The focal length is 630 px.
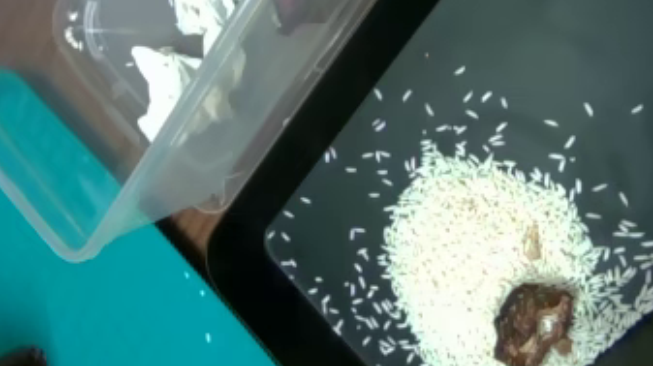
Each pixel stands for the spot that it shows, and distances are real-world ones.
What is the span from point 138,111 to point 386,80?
0.576 ft

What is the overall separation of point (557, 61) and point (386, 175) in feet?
0.34

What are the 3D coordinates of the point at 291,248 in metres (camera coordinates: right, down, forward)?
(-0.020, 0.038, 0.370)

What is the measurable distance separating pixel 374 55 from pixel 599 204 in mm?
129

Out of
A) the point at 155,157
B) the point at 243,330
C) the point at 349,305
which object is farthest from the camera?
the point at 243,330

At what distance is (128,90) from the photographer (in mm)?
411

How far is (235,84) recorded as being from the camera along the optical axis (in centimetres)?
28.2

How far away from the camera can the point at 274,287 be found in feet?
1.23

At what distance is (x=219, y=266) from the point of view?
1.162 feet

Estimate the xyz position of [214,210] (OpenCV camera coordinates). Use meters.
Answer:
(-0.068, 0.016, 0.386)

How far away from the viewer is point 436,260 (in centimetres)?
32.1

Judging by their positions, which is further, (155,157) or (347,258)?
(347,258)

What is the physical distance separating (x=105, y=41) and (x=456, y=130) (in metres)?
0.25

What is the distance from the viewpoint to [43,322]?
50.5 cm

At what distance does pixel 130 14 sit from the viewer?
0.40 m

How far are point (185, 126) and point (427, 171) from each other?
124mm

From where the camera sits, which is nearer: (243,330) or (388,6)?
(388,6)

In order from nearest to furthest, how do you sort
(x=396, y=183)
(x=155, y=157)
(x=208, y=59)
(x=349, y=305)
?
(x=208, y=59)
(x=155, y=157)
(x=396, y=183)
(x=349, y=305)

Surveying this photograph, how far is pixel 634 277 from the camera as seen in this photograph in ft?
0.90

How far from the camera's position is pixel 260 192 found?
1.192 feet

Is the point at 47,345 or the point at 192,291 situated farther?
the point at 47,345

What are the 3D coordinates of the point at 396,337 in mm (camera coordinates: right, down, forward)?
(38, 83, 343)

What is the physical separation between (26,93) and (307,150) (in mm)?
212
